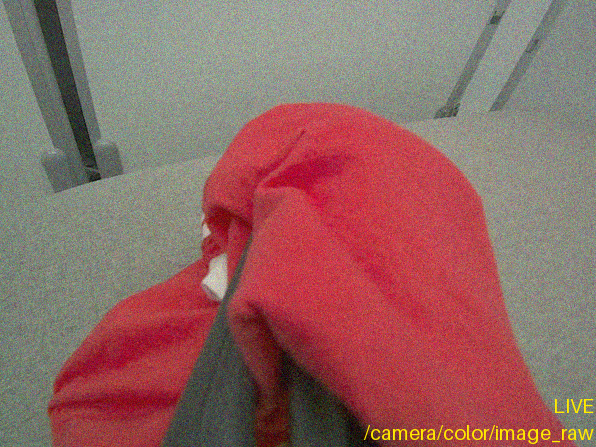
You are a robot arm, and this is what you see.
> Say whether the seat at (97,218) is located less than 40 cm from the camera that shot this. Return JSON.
{"value": true}
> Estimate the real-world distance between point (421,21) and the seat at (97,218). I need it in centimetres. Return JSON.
{"value_cm": 82.6}
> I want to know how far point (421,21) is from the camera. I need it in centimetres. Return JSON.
{"value_cm": 72.6}
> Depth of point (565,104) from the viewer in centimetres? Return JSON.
{"value_cm": 79.8}
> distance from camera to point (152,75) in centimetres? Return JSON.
{"value_cm": 48.2}
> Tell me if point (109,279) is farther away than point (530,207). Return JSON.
{"value": false}
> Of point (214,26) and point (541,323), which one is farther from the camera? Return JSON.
{"value": "point (214,26)"}
